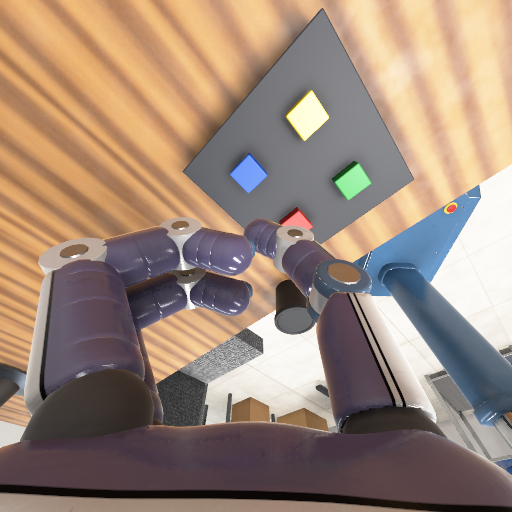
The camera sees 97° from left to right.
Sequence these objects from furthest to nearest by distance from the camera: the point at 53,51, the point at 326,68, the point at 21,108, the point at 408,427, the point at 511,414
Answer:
the point at 511,414 → the point at 21,108 → the point at 53,51 → the point at 326,68 → the point at 408,427

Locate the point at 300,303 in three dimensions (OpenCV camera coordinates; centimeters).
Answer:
(8.4, 9.0, 42.8)

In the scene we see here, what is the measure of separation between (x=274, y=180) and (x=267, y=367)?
81.63 inches

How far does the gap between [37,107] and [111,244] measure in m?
0.409

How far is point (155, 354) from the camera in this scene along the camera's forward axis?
0.654m

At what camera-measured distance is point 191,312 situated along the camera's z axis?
1.814 feet

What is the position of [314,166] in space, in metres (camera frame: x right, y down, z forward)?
(0.083, -0.127, 0.320)

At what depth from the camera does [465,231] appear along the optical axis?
1.271 m

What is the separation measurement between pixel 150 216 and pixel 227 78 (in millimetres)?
250

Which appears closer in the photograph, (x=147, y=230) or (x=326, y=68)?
(x=147, y=230)

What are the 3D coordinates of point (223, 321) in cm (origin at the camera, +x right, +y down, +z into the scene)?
(-8.2, 16.6, 57.2)

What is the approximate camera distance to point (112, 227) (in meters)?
0.422

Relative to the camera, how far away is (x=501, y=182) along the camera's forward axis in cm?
111.6

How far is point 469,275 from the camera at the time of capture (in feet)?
4.759

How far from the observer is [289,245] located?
4.08 inches

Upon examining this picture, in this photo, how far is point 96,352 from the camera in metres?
0.043

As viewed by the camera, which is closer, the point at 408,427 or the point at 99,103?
the point at 408,427

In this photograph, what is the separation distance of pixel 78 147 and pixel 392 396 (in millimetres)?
465

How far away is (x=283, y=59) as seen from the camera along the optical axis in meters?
0.255

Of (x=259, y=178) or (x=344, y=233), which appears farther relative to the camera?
(x=344, y=233)

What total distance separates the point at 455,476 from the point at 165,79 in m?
0.403

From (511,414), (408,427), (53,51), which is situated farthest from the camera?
(511,414)
